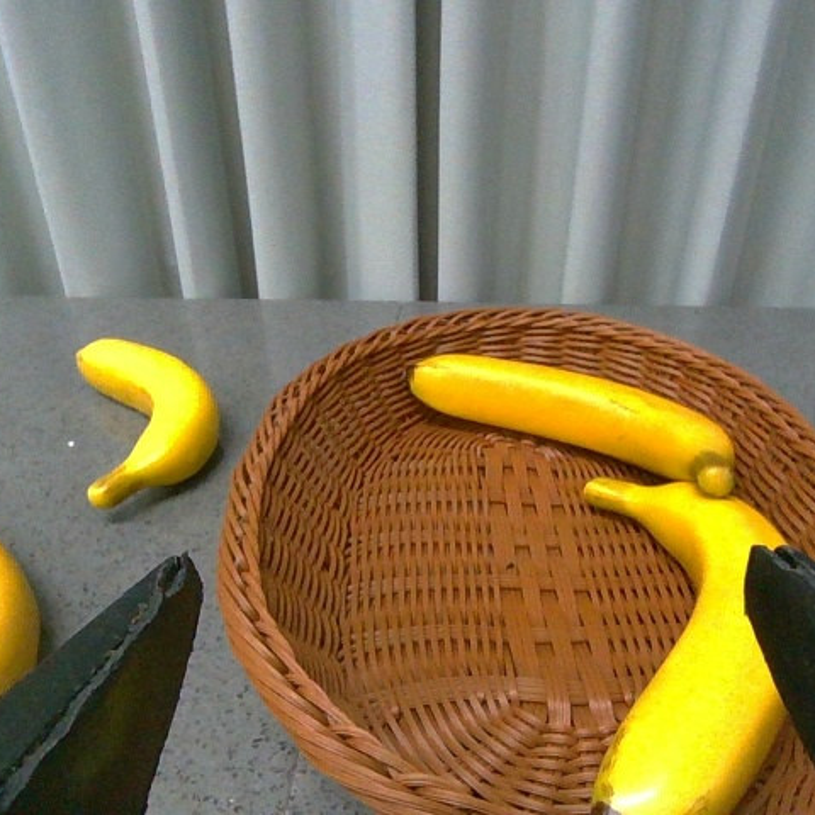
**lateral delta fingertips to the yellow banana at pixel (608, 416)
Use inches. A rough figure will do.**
right 4 in

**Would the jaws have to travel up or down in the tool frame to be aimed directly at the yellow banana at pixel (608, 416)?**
down

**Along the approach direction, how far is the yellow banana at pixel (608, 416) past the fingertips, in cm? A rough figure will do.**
23 cm

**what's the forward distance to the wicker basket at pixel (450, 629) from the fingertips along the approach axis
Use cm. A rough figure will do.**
12 cm

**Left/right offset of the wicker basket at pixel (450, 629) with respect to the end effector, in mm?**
right 14 mm

